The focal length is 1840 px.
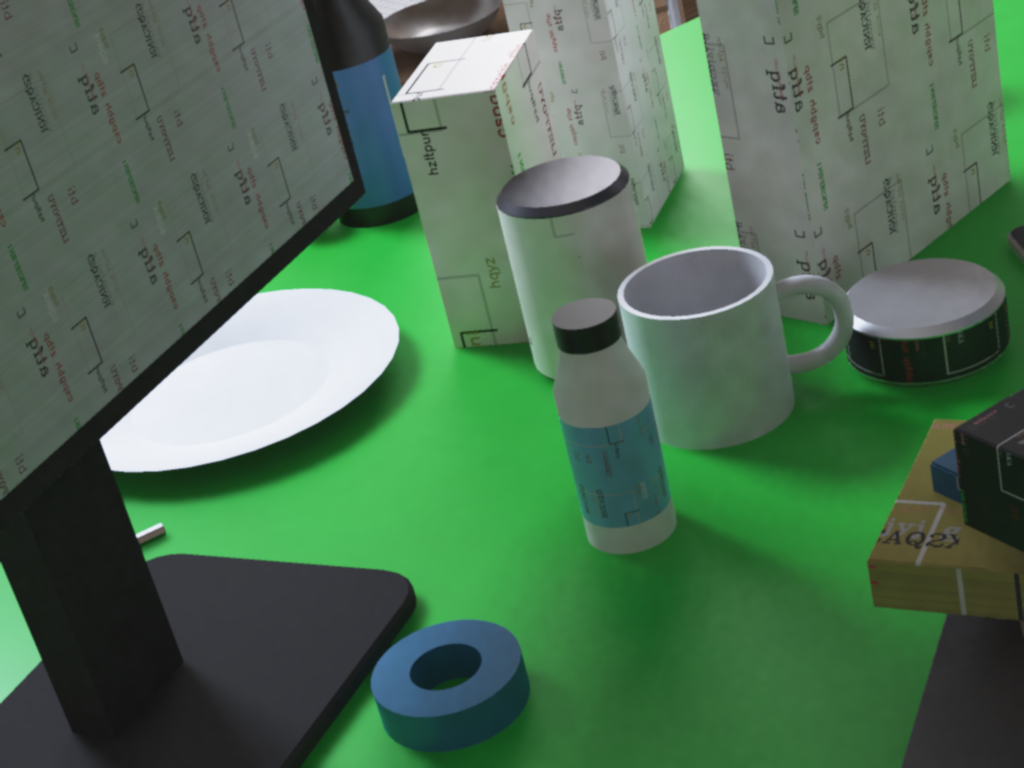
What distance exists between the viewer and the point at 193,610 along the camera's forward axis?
0.890 meters

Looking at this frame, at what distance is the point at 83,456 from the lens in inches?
31.02

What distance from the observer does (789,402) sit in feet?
3.108

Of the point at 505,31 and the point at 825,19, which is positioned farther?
the point at 505,31

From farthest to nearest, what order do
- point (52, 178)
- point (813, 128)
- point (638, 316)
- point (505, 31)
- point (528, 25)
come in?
point (505, 31)
point (528, 25)
point (813, 128)
point (638, 316)
point (52, 178)

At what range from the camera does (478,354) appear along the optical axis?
108.6 centimetres

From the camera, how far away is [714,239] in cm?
115.4

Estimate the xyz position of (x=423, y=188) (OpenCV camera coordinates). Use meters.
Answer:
(-0.050, -0.111, 1.048)

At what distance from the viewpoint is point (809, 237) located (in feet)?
3.276

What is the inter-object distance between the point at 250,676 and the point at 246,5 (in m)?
0.313

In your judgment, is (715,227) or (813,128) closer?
(813,128)

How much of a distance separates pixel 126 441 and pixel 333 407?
13.0 centimetres

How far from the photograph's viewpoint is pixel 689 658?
2.589 ft

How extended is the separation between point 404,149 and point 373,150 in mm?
235

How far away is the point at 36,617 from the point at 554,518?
258mm

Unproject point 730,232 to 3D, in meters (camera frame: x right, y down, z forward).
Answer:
(0.138, -0.095, 1.157)

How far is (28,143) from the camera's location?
2.424 ft

